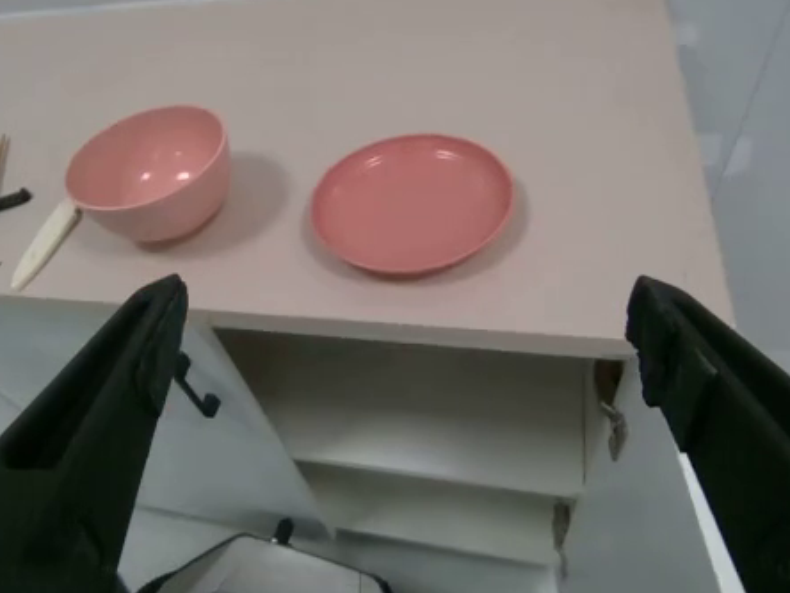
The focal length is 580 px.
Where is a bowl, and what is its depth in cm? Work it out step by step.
Position in the image: (150, 168)
Edge pixels: (68, 190), (228, 163)
Span in pixels = sqrt((228 - 68)**2 + (190 - 163)**2) = 162 px
Actual span ~ 14.7 cm
Depth = focal length * actual span / span in pixels = 580 * 14.7 / 162 = 52.6 cm
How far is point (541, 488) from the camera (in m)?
0.685
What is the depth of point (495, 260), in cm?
44.4
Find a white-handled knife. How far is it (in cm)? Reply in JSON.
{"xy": [59, 225], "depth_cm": 56.2}
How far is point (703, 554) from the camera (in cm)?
32.4
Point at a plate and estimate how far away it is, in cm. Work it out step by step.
Position in the image: (411, 203)
Edge pixels: (312, 204), (511, 204)
Span in pixels = 511 - 312 = 199 px
Actual span ~ 16.8 cm
Depth = focal length * actual span / span in pixels = 580 * 16.8 / 199 = 49.0 cm
